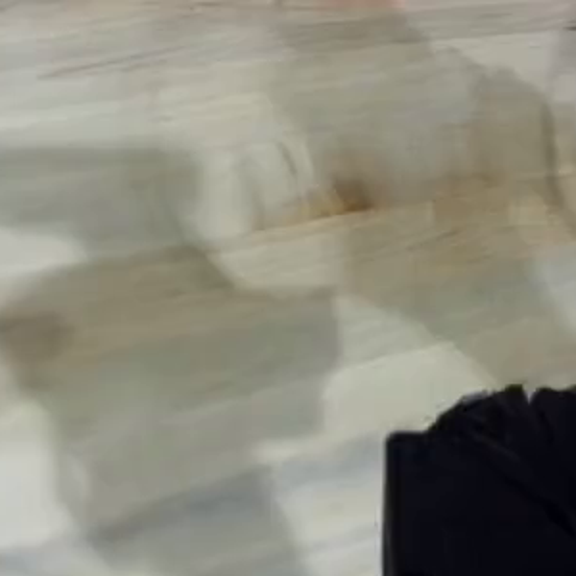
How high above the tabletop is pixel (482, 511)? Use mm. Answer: 298
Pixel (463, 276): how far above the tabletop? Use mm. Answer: 0
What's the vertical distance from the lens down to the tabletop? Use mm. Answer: 392
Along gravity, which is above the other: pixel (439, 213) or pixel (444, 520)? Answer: pixel (444, 520)
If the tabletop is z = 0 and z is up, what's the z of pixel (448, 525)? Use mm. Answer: 300
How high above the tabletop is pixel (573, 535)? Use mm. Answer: 308
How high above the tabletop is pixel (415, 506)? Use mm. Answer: 294
